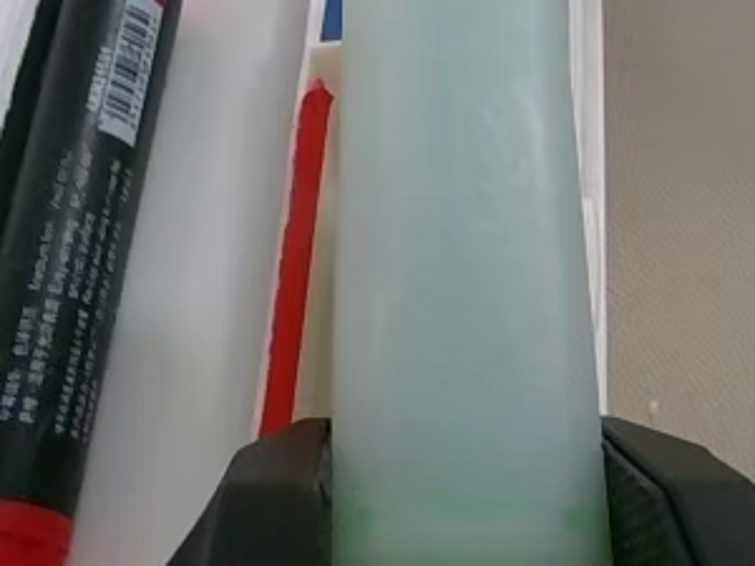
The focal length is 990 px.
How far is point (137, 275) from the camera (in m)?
0.150
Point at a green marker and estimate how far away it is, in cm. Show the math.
Location: (454, 524)
Edge pixels: (335, 436), (600, 436)
Span in the image = 600 - 335 = 265 px
Actual span ≈ 2.5 cm
Depth = focal length × actual span / span in the image = 990 × 2.5 / 265 = 9.3 cm
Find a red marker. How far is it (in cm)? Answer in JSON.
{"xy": [26, 371], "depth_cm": 13.0}
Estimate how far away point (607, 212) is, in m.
0.140
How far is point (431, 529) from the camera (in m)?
0.086
